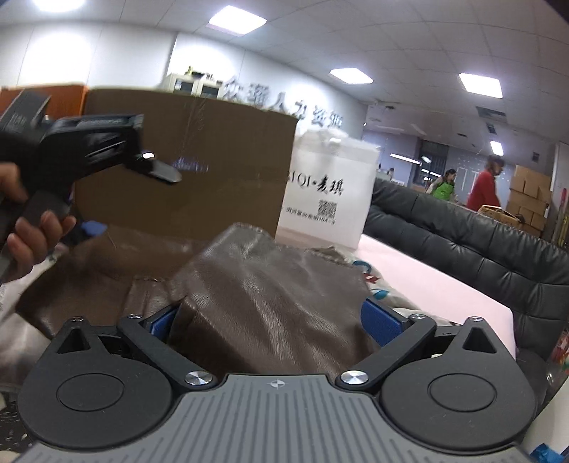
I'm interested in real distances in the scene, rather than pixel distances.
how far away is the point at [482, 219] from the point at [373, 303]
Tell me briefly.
Approximately 55.2 in.

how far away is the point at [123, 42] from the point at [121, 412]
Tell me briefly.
Approximately 158.8 in.

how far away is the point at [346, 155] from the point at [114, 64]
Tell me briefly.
Approximately 142.6 in.

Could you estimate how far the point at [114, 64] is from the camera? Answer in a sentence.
The point at [114, 64] sits about 94.3 in away.

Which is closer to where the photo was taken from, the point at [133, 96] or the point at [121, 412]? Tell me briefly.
Closer: the point at [121, 412]

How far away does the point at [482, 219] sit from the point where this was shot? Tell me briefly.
Depth: 42.8 in.

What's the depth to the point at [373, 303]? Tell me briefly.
Maybe 4.6 in.

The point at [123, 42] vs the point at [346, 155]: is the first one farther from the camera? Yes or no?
Yes

